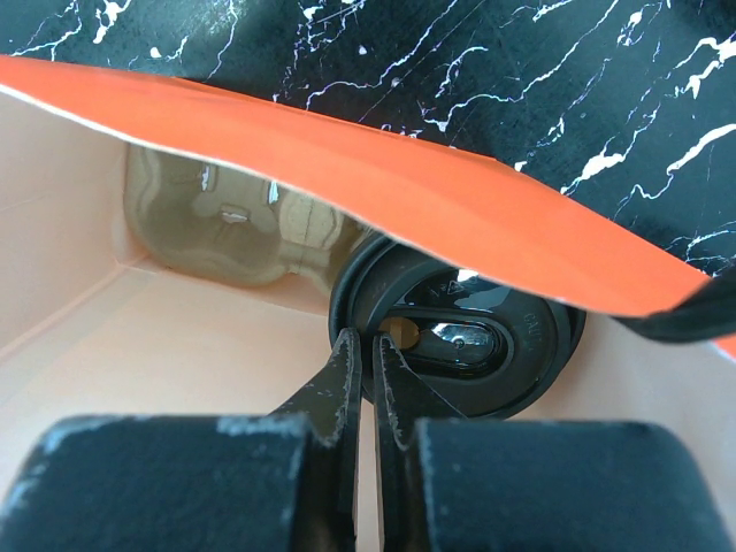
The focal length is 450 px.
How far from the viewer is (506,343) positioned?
0.157 m

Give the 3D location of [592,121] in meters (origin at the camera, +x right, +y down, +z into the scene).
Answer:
(0.141, -0.102, 0.286)

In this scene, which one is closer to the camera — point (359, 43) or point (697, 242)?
point (359, 43)

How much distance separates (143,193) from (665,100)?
336 millimetres

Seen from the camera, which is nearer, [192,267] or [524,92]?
[524,92]

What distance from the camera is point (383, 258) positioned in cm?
15.1

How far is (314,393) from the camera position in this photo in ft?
0.301

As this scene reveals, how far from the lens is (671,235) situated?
0.313 meters

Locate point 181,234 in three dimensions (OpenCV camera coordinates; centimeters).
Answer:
(-12.7, -3.1, 29.7)

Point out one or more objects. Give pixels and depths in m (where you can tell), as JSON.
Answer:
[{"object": "bag", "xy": [345, 138]}, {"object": "brown cardboard cup tray", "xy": [230, 225], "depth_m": 0.299}, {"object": "black takeout coffee cup", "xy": [482, 345], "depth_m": 0.159}]

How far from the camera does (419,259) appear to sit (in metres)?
0.143

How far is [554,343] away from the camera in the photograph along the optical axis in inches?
6.11

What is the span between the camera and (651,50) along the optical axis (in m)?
0.271

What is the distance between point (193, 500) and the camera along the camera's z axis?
3.0cm

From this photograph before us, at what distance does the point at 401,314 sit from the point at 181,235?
0.202 metres

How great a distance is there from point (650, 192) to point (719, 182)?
4.6cm

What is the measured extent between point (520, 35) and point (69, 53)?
10.77 inches

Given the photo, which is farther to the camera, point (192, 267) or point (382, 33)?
point (192, 267)
